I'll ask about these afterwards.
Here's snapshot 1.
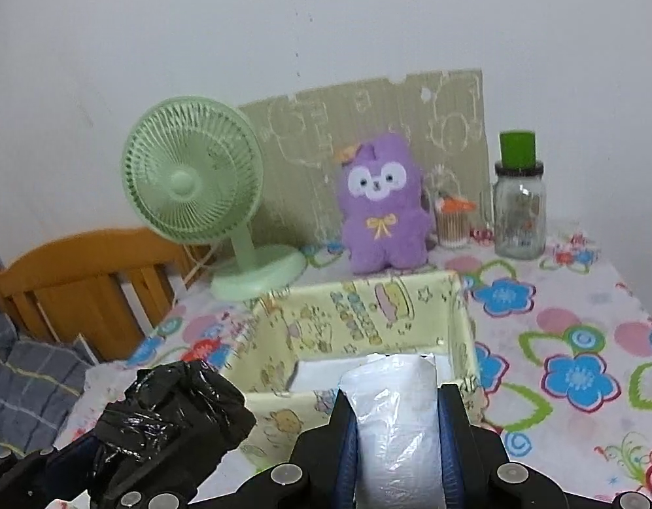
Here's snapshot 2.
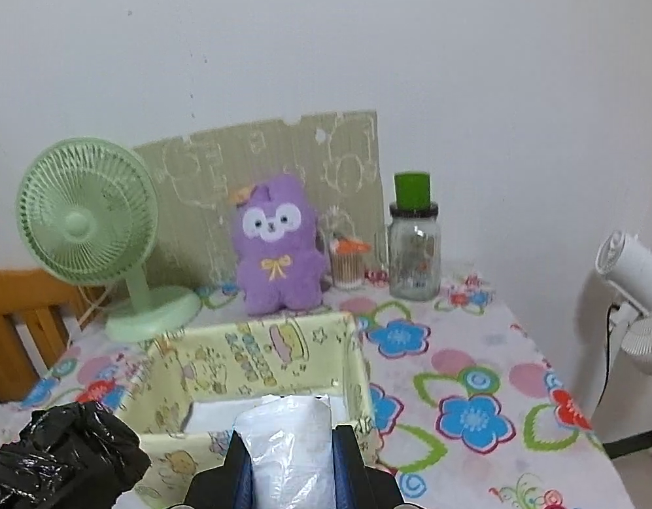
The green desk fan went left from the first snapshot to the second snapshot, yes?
yes

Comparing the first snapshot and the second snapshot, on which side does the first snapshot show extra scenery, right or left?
left

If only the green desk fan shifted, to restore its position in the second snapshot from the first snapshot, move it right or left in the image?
left

